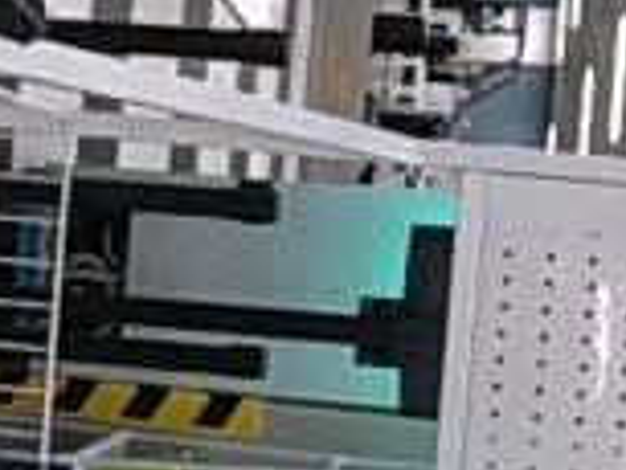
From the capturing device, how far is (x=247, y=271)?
2.268 m

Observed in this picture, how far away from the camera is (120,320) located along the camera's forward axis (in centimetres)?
150.8

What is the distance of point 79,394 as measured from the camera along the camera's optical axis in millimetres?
2340

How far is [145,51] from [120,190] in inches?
11.05

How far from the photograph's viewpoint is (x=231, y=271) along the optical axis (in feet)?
7.462

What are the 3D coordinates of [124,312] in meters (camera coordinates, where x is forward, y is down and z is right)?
(1.510, 0.131, -0.310)

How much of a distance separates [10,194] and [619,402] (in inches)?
60.87

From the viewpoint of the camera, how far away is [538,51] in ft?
26.170

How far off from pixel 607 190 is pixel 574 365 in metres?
0.108

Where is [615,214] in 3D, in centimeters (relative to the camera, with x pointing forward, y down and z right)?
(51.8, -1.2, 18.2)

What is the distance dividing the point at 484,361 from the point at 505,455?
5.8 centimetres

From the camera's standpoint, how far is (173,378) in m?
2.406

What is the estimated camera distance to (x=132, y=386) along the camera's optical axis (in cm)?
235.9

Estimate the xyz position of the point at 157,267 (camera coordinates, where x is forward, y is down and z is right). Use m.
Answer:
(2.306, 0.085, -0.391)

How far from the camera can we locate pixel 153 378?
2.419 m

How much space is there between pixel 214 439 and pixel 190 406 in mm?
112

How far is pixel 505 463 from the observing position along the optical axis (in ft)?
1.726
